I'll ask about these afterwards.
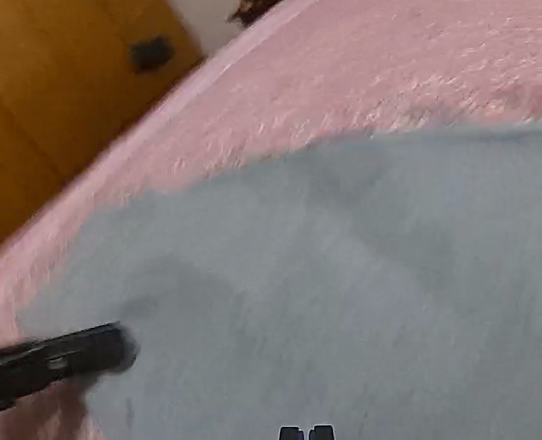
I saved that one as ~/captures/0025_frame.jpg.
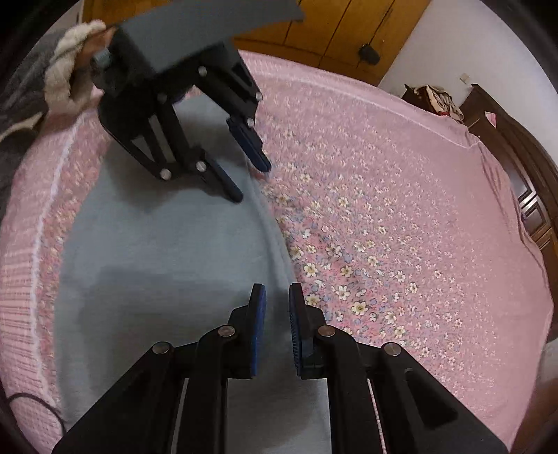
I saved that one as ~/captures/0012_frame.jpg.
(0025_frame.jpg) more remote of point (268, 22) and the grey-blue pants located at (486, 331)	point (268, 22)
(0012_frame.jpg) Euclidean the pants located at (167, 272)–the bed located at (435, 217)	37.6 centimetres
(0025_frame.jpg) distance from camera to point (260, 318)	19.8 centimetres
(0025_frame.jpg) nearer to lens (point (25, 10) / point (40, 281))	point (40, 281)
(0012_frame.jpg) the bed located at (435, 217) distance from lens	28.9 centimetres
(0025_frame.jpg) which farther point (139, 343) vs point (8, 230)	point (8, 230)
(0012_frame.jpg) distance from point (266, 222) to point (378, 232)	13.0 centimetres
